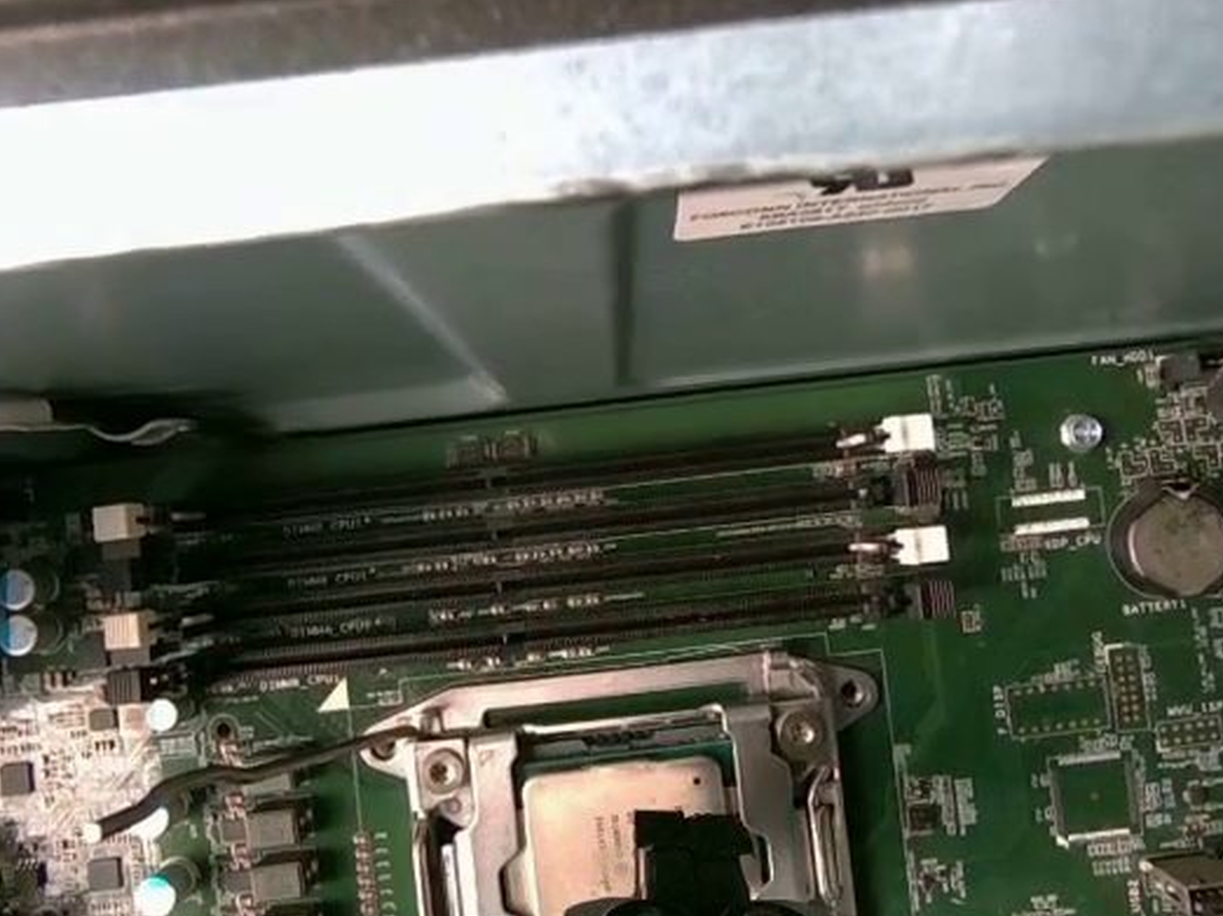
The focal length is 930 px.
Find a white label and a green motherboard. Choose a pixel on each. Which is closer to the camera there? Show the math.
White label: at (870, 193), depth ≈ 8.0 cm
Green motherboard: at (1057, 572), depth ≈ 18.5 cm
Compare the depths: 8.0 < 18.5
Closer to the camera: white label
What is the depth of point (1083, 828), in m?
0.18
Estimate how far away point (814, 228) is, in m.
0.09
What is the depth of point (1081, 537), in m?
0.19
